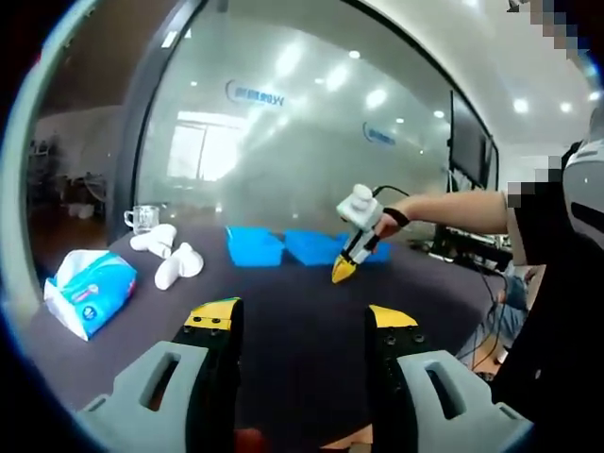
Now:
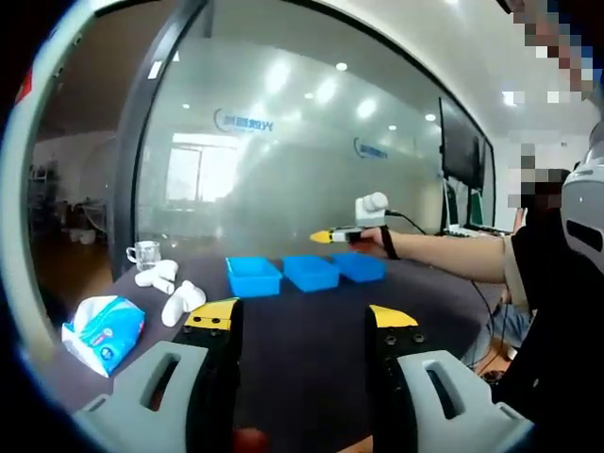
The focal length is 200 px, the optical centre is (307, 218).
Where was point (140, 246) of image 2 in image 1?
[138, 210]
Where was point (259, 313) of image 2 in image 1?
[258, 286]
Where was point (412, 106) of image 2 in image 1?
[423, 99]
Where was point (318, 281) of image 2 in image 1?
[320, 256]
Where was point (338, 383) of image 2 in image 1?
[341, 358]
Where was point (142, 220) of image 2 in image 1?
[142, 191]
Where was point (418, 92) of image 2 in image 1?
[429, 87]
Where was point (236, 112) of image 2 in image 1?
[248, 85]
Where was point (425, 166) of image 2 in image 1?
[431, 158]
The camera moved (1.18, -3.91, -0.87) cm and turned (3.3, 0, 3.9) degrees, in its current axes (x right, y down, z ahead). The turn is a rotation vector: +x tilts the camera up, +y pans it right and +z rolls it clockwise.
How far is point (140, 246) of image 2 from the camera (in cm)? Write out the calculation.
Match in image 1: (138, 210)
Lens distortion: too large to triangulate
Depth by eye ≈ 39.7 cm
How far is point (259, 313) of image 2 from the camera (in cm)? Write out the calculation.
Match in image 1: (258, 286)
Lens distortion: too large to triangulate
Depth by eye ≈ 35.4 cm
